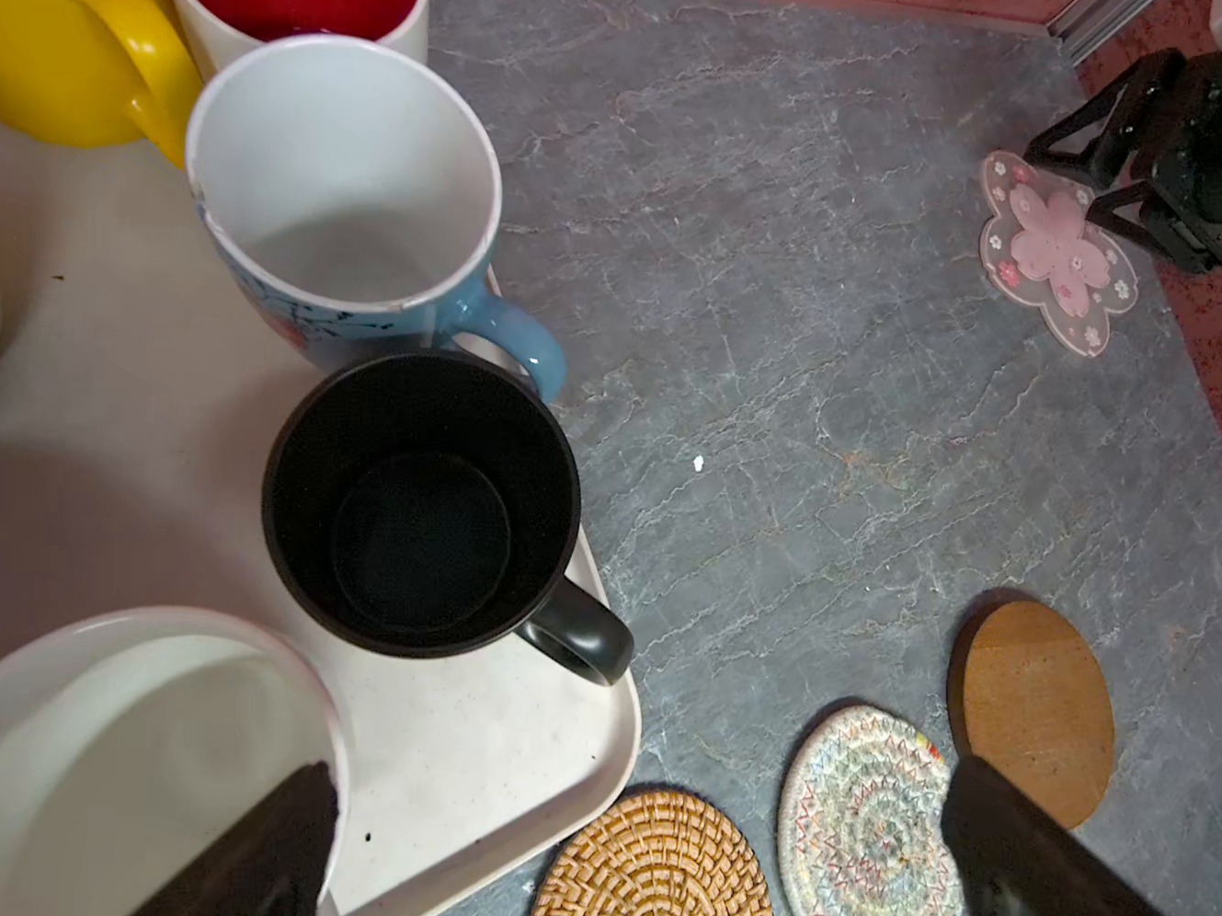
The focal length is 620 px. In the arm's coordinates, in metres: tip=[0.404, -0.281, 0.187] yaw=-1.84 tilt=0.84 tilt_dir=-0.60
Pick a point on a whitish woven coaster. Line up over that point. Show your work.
Whitish woven coaster: at (870, 876)
Where the gripper would land: (486, 716)
Error right in the image ~ 0.176 m
Error up in the image ~ -0.071 m
Image right, in the arm's axes = (cos(yaw), sin(yaw)) = (cos(-1.84), sin(-1.84)) = (-0.266, -0.964)
Image up, in the arm's axes = (-sin(yaw), cos(yaw)) = (0.964, -0.266)
Move = error right * image right + error up * image up = 0.176 * (-0.266, -0.964) + (-0.071) * (0.964, -0.266) = (-0.115, -0.151) m
Target = tip + move = (0.404, -0.281) + (-0.115, -0.151) = (0.289, -0.432) m
Length of the move = sqrt((-0.115)**2 + (-0.151)**2) = 0.190 m
Lined up to begin with (within 0.02 m)? 0.190 >= 0.02, so no
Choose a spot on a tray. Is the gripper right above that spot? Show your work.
Tray: at (67, 501)
Where the gripper would land: (486, 716)
Error right in the image ~ -0.149 m
Error up in the image ~ 0.070 m
Image right, in the arm's axes = (cos(yaw), sin(yaw)) = (cos(-1.84), sin(-1.84)) = (-0.266, -0.964)
Image up, in the arm's axes = (-sin(yaw), cos(yaw)) = (0.964, -0.266)
Move = error right * image right + error up * image up = -0.149 * (-0.266, -0.964) + 0.070 * (0.964, -0.266) = (0.107, 0.125) m
Target = tip + move = (0.404, -0.281) + (0.107, 0.125) = (0.511, -0.156) m
Length of the move = sqrt(0.107**2 + 0.125**2) = 0.165 m
Lined up (within 0.02 m)? 0.165 >= 0.02, so no
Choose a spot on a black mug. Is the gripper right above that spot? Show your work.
Black mug: at (422, 475)
Where the gripper would land: (486, 716)
Error right in the image ~ -0.032 m
Error up in the image ~ 0.088 m
Image right, in the arm's axes = (cos(yaw), sin(yaw)) = (cos(-1.84), sin(-1.84)) = (-0.266, -0.964)
Image up, in the arm's axes = (-sin(yaw), cos(yaw)) = (0.964, -0.266)
Move = error right * image right + error up * image up = -0.032 * (-0.266, -0.964) + 0.088 * (0.964, -0.266) = (0.093, 0.007) m
Target = tip + move = (0.404, -0.281) + (0.093, 0.007) = (0.497, -0.274) m
Length of the move = sqrt(0.093**2 + 0.007**2) = 0.093 m
Lined up (within 0.02 m)? 0.093 >= 0.02, so no
